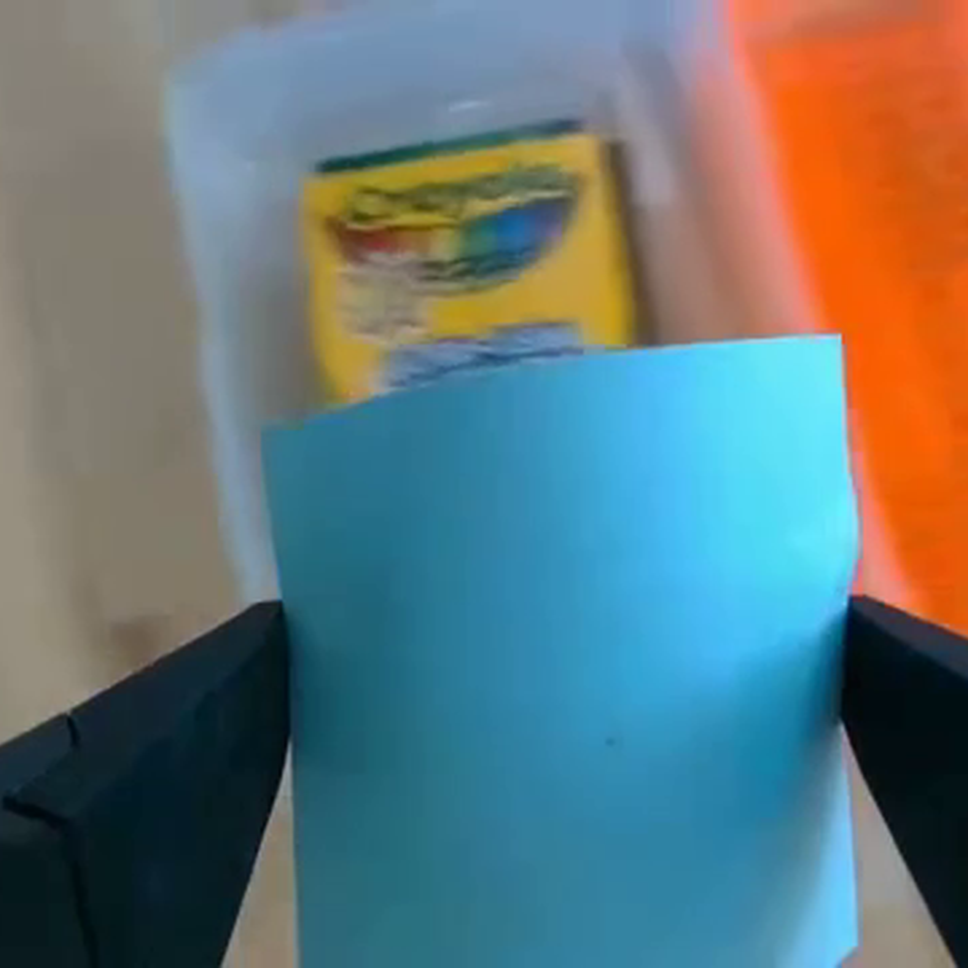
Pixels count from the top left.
The TCP reaches the small yellow-green crayon pack near (469, 248) after a tool-frame translation of 2cm left, 4cm up and 11cm forward.
